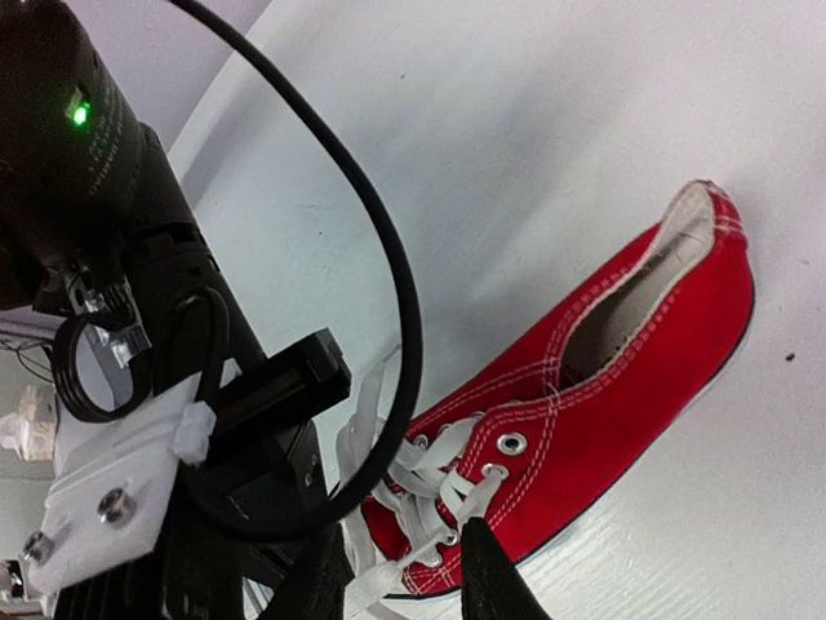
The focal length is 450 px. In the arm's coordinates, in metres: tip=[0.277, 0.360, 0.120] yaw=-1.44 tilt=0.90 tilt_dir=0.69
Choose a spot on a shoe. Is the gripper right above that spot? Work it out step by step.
Shoe: pixel (537, 435)
Where the gripper would land: (413, 533)
Offset right in the image ≈ 0.012 m
Offset up in the image ≈ 0.021 m
Image right, in the arm's axes = (cos(yaw), sin(yaw)) = (cos(-1.44), sin(-1.44)) = (0.130, -0.991)
Image up, in the arm's axes = (-sin(yaw), cos(yaw)) = (0.991, 0.130)
Move = offset right × image right + offset up × image up = 0.012 × (0.130, -0.991) + 0.021 × (0.991, 0.130) = (0.022, -0.009) m
Goal = tip + move = (0.277, 0.360) + (0.022, -0.009) = (0.299, 0.351) m
Length of the move = √(0.022² + (-0.009)²) = 0.024 m
Lined up (within 0.02 m)? 0.024 ≥ 0.02, so no
